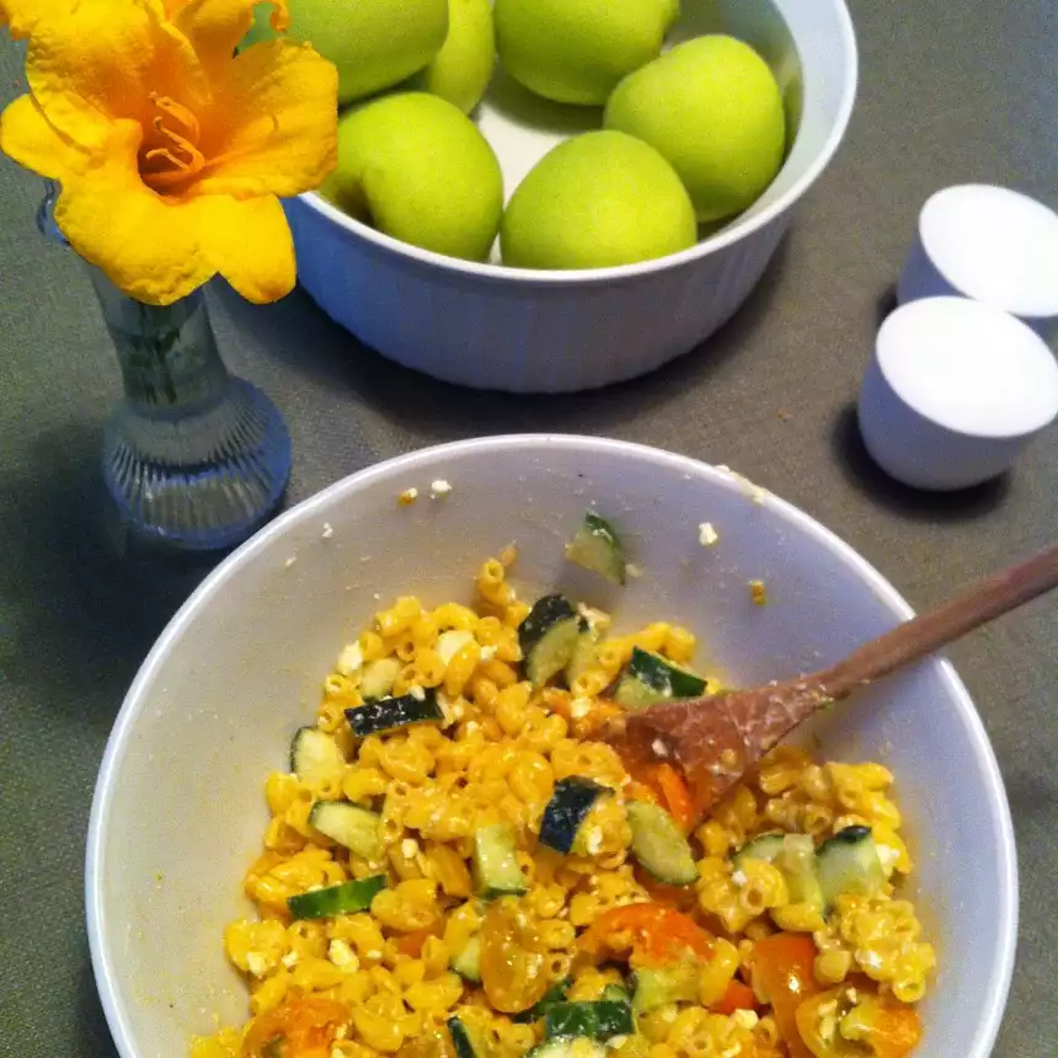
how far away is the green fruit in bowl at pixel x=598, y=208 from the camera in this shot About 0.620m.
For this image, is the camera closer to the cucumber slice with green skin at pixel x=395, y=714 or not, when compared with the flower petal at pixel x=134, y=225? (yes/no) No.
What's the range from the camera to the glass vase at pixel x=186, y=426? About 0.617m.
